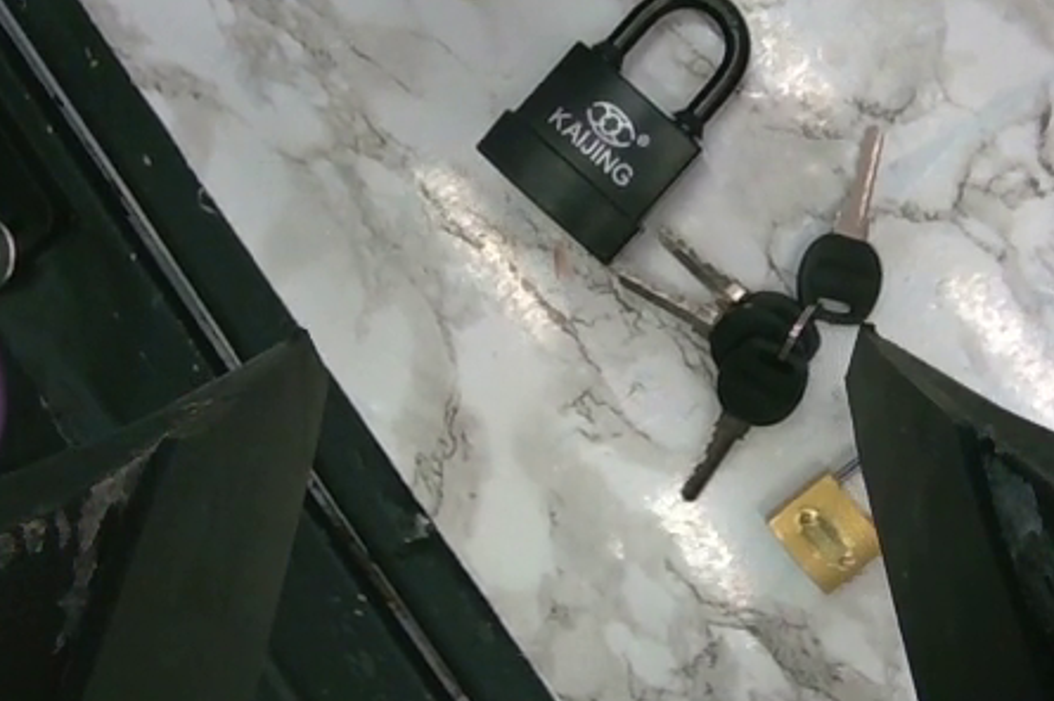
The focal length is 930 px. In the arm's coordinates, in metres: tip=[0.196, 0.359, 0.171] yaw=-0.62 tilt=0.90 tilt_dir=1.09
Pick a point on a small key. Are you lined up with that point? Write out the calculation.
Small key: at (842, 268)
Spot straight below the gripper: (680, 307)
Gap right in the image ≈ 0.052 m
Gap up in the image ≈ 0.012 m
Image right, in the arm's axes = (cos(yaw), sin(yaw)) = (cos(-0.62), sin(-0.62)) = (0.814, -0.581)
Image up, in the arm's axes = (-sin(yaw), cos(yaw)) = (0.581, 0.814)
Move = gap right · image right + gap up · image up = 0.052 · (0.814, -0.581) + 0.012 · (0.581, 0.814) = (0.049, -0.020) m
New position = tip + move = (0.196, 0.359) + (0.049, -0.020) = (0.245, 0.339) m
Length of the move = √(0.049² + (-0.020)²) = 0.053 m
Lined up (within 0.02 m)? 0.053 ≥ 0.02, so no
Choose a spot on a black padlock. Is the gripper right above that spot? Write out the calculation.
Black padlock: at (590, 150)
Spot straight below the gripper: (680, 307)
Gap right in the image ≈ -0.025 m
Gap up in the image ≈ 0.049 m
Image right, in the arm's axes = (cos(yaw), sin(yaw)) = (cos(-0.62), sin(-0.62)) = (0.814, -0.581)
Image up, in the arm's axes = (-sin(yaw), cos(yaw)) = (0.581, 0.814)
Move = gap right · image right + gap up · image up = -0.025 · (0.814, -0.581) + 0.049 · (0.581, 0.814) = (0.008, 0.054) m
New position = tip + move = (0.196, 0.359) + (0.008, 0.054) = (0.204, 0.413) m
Length of the move = √(0.008² + 0.054²) = 0.055 m
Lined up (within 0.02 m)? 0.055 ≥ 0.02, so no
